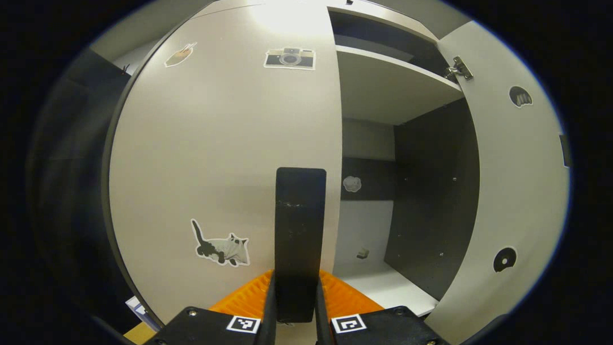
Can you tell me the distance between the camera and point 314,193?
0.107m

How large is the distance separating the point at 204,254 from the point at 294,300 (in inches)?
3.57

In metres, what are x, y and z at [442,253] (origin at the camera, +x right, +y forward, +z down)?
(0.270, 0.244, 0.171)

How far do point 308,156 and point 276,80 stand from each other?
8.7 centimetres

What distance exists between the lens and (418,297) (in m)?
0.238

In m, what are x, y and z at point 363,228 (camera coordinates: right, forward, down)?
(0.159, 0.463, 0.173)

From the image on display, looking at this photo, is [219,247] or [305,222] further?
[219,247]

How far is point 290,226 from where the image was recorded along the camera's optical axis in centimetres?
10.6

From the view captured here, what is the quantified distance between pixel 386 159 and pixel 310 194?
0.431 m

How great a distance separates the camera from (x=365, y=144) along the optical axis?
1.535ft

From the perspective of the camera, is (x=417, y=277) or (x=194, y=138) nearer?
(x=194, y=138)

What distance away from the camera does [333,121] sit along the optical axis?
148mm

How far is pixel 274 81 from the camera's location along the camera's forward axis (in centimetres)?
14.6

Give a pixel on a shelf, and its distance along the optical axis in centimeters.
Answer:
(388, 85), 25.7 centimeters

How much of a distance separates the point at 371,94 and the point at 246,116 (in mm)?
262

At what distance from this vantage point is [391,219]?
1.541ft

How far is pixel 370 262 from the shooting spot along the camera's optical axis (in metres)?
0.463

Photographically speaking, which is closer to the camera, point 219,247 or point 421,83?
point 219,247
